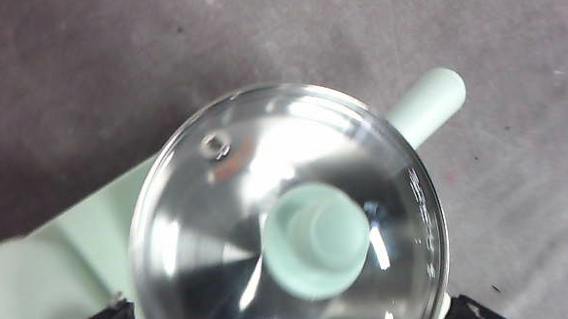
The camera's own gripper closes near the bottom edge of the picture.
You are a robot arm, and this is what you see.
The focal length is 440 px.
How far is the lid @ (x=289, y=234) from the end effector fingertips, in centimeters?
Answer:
6.4
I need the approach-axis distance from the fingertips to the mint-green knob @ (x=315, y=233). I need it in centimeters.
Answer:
5.2
